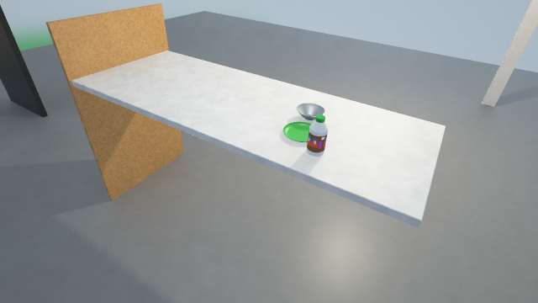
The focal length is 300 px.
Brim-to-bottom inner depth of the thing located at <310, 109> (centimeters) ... 3.5 centimetres
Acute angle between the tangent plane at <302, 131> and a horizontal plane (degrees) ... 0 deg
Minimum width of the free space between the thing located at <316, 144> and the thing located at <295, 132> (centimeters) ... 1.5 centimetres
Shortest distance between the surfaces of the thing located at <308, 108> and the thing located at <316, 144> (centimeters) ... 14.7 centimetres
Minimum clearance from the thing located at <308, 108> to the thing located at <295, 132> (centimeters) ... 2.1 centimetres
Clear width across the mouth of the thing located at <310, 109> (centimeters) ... 11.2 centimetres
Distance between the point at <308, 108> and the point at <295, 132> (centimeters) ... 17.3 centimetres
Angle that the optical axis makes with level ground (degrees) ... 35 deg
